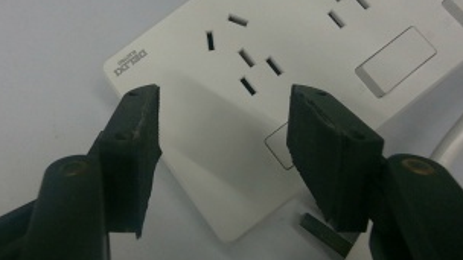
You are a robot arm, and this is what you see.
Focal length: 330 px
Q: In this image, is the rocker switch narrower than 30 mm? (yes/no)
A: yes
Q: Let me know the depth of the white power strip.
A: about 127 mm
